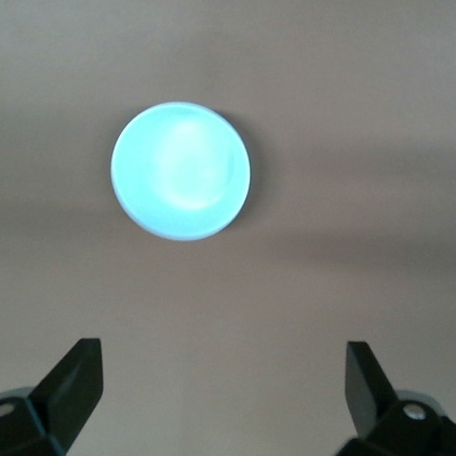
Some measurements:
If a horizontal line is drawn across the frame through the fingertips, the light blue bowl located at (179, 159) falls above it.
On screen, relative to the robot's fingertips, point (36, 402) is lower.
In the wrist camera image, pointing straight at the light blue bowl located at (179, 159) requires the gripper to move up.
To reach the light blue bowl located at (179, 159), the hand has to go left.
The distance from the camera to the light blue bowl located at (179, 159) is 39.3 centimetres.
